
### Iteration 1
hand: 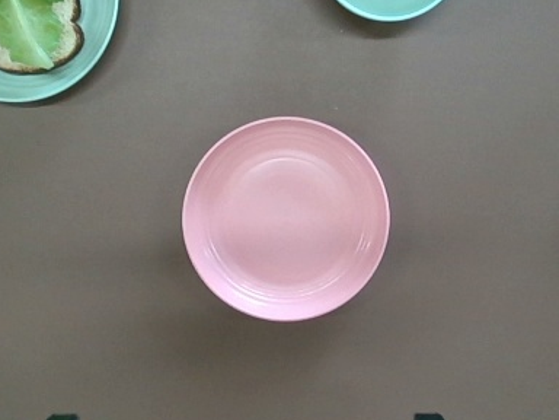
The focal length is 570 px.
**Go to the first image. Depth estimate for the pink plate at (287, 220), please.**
0.563 metres.


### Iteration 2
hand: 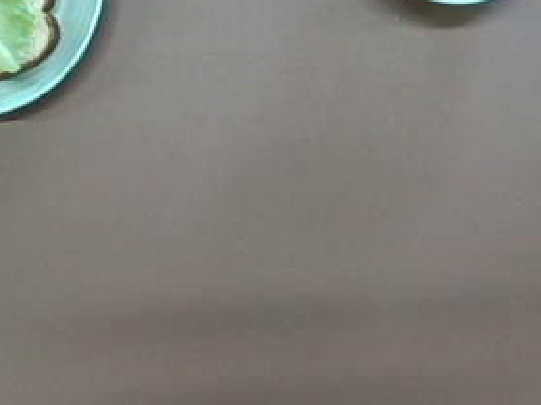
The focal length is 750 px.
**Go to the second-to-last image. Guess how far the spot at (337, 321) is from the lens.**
0.580 metres.

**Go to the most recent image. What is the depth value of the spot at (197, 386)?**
0.568 metres.

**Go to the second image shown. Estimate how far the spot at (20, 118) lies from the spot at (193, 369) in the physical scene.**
0.227 metres.

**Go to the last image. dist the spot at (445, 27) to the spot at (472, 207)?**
0.132 metres.

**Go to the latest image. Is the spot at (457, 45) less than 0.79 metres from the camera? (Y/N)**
Y.

